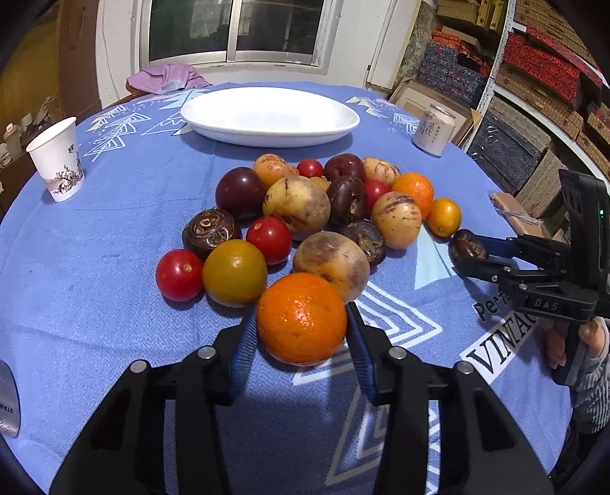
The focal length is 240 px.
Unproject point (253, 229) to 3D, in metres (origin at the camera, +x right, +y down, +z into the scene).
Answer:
(-0.029, -0.013, 0.140)

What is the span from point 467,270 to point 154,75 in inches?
48.88

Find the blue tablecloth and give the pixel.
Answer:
(95, 267)

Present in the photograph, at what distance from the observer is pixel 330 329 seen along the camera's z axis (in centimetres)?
9.7

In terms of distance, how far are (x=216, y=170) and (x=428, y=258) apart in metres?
0.22

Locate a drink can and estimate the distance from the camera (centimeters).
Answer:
[435,130], 32.3 centimeters

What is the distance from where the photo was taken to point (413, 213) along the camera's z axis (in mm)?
155

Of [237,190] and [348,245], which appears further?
[237,190]

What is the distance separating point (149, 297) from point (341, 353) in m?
0.12

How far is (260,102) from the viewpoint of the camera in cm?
35.3

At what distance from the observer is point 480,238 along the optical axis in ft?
0.61

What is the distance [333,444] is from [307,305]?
0.254 feet

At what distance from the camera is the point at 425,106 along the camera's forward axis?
107.2 centimetres

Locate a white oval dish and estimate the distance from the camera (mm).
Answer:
(269, 114), 328 mm

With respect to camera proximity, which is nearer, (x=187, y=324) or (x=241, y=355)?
(x=241, y=355)

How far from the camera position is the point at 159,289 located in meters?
0.12

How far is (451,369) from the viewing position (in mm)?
64

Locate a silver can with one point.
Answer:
(6, 404)

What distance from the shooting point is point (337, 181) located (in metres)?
0.17

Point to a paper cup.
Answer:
[57, 164]

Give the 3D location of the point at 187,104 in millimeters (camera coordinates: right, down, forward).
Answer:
(-166, -214, 263)
